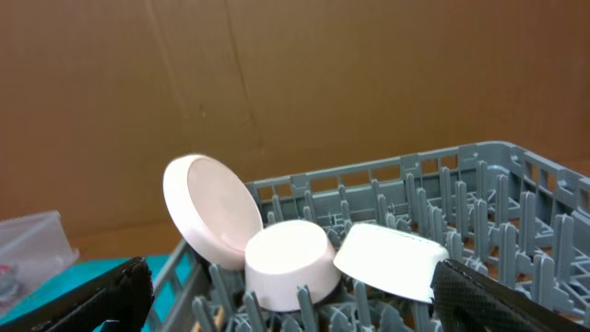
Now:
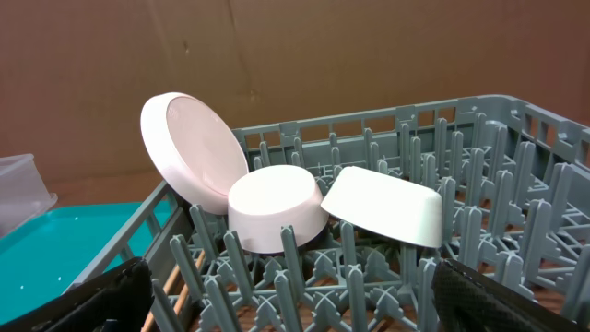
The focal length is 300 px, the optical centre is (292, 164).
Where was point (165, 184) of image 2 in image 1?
[185, 244]
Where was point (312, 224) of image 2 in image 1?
[327, 281]
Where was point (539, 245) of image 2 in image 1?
[549, 299]
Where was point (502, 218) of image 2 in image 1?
[511, 269]
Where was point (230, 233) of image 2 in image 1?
[249, 294]
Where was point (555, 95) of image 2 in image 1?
[554, 137]
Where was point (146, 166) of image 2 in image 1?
[162, 217]
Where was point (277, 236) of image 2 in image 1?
[292, 295]
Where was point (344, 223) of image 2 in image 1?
[356, 282]
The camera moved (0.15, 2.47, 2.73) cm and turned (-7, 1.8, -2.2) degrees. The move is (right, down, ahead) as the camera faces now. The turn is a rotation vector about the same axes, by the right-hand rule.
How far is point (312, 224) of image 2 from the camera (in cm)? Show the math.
Same point in image 1: (327, 281)
Lens distortion: small
With the camera's turn undone = (327, 281) rotated by (7, -1.8, 2.2) degrees = (313, 241)
Disparity in y = 241 − 224 = 17 px
Pixels from centre = 241 − 164 = 77 px
Depth = (focal length × move down − pixels from centre × move ahead) ÷ disparity = (300 × 2.47 − 77 × 2.73) ÷ 17 = (741 − 210.21) ÷ 17 = 530.79 ÷ 17 = 31.2 cm
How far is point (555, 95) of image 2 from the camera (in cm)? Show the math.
Same point in image 1: (554, 137)
Lens distortion: small
With the camera's turn undone = (554, 137) rotated by (7, -1.8, 2.2) degrees = (543, 111)
Disparity in y = 111 − 95 = 16 px
Pixels from centre = 111 − 164 = -53 px
Depth = (focal length × move down − pixels from centre × move ahead) ÷ disparity = (300 × 2.47 − (-53) × 2.73) ÷ 16 = (741 − (-144.69)) ÷ 16 = 885.69 ÷ 16 = 55.4 cm
